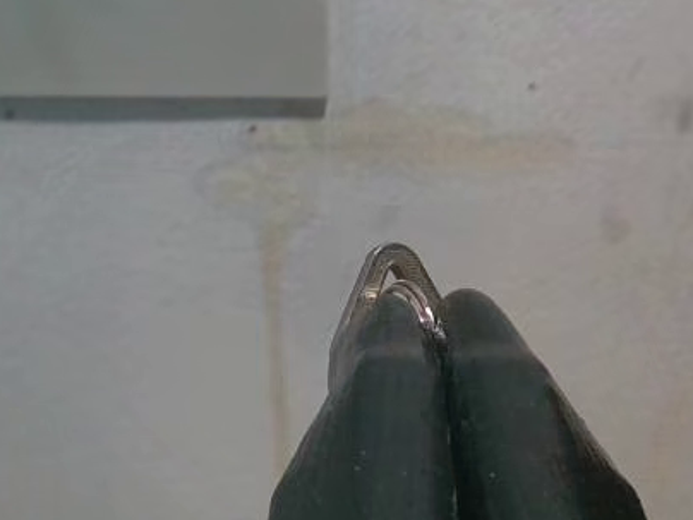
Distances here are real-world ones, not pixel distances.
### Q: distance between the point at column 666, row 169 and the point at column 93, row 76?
Roughly 288 millimeters

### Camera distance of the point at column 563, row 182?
Roughly 356 millimeters

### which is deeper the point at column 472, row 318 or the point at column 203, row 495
The point at column 203, row 495

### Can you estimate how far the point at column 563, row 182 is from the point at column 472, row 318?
Roughly 292 millimeters

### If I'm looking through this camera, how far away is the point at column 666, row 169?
Roughly 355 millimeters

